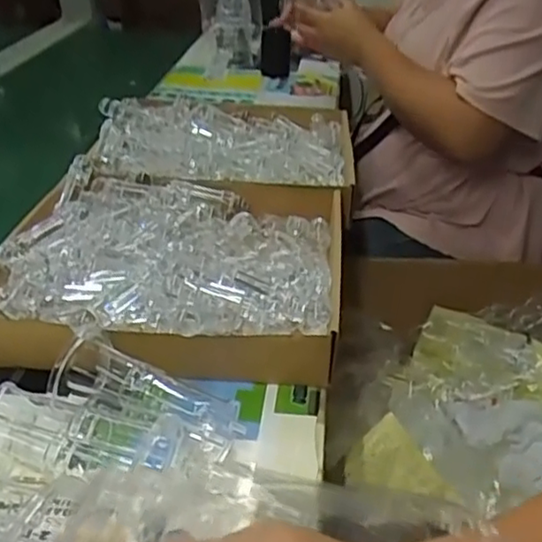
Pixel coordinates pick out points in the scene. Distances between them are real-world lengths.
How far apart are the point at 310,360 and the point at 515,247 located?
63.0 centimetres

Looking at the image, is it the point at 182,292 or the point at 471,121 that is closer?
the point at 182,292

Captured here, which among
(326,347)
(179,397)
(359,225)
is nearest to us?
(179,397)

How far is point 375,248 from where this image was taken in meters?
0.958

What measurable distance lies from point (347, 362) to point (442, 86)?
0.393 m

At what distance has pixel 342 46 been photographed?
0.995 metres

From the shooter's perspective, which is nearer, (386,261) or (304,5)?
(386,261)

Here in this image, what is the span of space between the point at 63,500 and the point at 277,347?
0.185 meters

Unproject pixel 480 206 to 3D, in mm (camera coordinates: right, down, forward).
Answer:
(321, -99, 987)

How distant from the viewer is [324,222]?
0.735 meters

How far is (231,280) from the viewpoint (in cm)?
53.3

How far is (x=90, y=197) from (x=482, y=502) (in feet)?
1.848

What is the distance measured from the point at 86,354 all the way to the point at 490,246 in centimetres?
73.3

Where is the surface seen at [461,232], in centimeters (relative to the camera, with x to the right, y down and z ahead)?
(29.8, -6.1, 101.2)

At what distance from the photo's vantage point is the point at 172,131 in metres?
0.867

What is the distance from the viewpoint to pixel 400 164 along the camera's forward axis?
3.373 ft

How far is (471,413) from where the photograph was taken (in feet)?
2.655

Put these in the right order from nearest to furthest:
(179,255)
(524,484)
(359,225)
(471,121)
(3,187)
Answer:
(179,255), (524,484), (471,121), (359,225), (3,187)

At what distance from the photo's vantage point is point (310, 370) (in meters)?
0.527

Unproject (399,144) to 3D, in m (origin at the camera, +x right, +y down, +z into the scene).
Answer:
(0.201, -0.198, 1.015)

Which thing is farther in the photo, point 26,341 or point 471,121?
point 471,121

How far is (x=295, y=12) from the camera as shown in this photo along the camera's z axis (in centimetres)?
104.5

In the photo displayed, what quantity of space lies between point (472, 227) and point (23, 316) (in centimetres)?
70.4
